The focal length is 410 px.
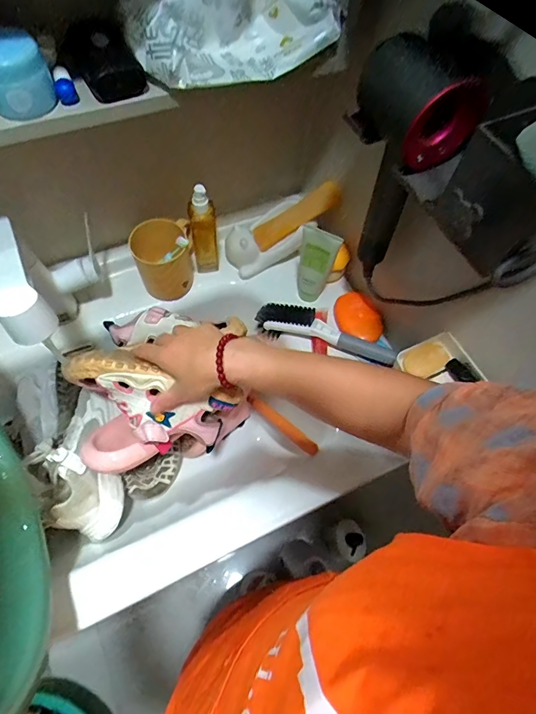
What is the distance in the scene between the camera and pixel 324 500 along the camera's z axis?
530 mm

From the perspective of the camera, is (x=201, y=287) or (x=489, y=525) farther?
(x=201, y=287)

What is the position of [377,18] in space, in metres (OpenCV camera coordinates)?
(0.114, -0.354, 0.425)

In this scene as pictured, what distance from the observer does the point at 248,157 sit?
2.241 feet

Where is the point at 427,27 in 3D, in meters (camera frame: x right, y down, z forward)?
(0.139, -0.287, 0.353)

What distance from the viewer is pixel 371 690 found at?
186 millimetres

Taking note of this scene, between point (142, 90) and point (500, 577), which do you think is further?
point (142, 90)

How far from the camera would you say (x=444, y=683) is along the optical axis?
16.3cm

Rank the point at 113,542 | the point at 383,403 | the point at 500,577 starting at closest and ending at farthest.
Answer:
the point at 500,577 < the point at 383,403 < the point at 113,542

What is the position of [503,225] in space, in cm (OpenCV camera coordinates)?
(17.1, -9.5, 29.4)

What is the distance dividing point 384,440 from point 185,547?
12.05 inches

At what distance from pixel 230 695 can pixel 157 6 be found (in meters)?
0.616

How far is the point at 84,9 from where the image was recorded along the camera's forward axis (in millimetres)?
363

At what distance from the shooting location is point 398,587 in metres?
0.237

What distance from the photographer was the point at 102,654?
3.662 ft

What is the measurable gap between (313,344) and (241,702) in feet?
1.428

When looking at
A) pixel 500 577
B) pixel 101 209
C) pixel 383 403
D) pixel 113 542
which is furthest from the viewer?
pixel 101 209

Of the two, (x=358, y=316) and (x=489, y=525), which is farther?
(x=358, y=316)

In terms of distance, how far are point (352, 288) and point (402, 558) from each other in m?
0.475

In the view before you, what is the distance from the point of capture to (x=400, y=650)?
0.645 ft

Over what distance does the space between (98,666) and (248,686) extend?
1.105m

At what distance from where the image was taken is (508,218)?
29.0 cm

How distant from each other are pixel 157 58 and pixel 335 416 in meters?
0.377
